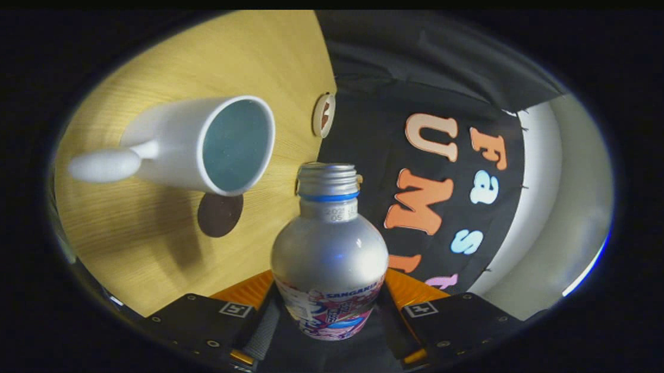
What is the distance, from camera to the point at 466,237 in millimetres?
764

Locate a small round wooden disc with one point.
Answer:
[323,115]

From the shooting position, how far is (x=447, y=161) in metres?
0.772

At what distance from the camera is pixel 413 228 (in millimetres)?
805

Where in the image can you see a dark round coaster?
[220, 214]

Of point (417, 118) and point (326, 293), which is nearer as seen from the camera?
point (326, 293)

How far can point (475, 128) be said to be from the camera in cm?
73.3

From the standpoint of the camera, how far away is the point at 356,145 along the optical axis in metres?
0.818

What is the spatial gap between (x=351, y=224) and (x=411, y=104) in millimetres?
906

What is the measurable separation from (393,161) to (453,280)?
0.811 m

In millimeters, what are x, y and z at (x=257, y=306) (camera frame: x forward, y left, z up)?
(77, 40, -73)

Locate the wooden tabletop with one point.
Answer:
[135, 239]

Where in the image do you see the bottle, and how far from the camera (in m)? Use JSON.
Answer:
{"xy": [329, 257], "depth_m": 0.085}

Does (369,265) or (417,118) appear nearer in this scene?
(369,265)

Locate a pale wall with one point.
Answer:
(557, 215)

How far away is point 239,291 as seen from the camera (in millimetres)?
91

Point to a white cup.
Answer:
(201, 144)

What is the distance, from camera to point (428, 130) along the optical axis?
778mm

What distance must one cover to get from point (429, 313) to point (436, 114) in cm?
96.5

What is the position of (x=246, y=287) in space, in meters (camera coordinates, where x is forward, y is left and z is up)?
(0.098, 0.055, -0.074)

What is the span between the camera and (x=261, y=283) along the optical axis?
4.15 inches

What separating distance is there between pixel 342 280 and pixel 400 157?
0.805 m
